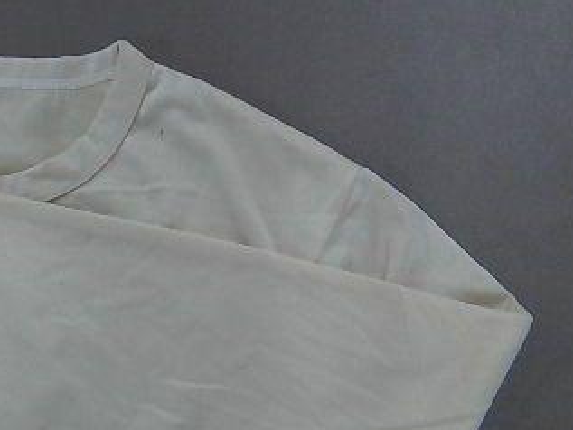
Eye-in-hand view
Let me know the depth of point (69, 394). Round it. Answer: Maybe 37 cm.
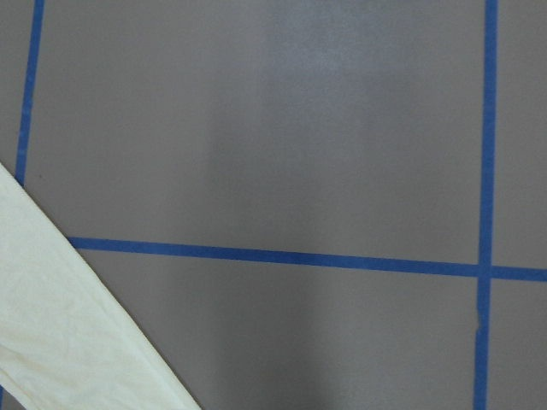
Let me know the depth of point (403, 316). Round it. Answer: Maybe 31 cm.
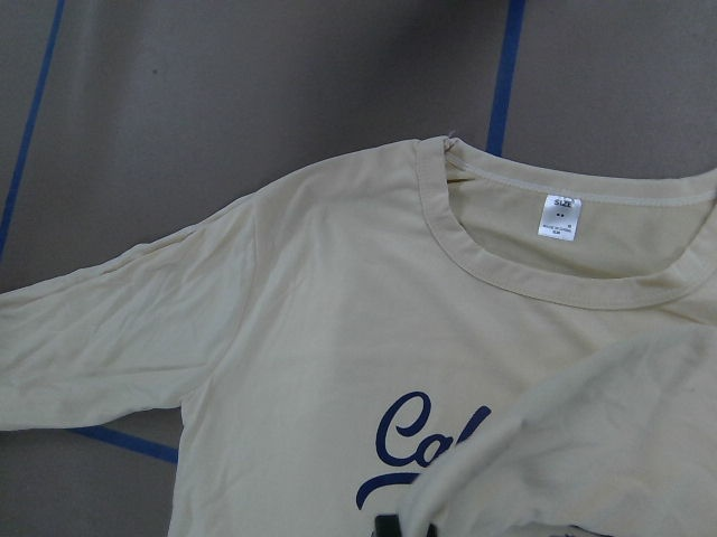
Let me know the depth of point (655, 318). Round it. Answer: Maybe 29 cm.
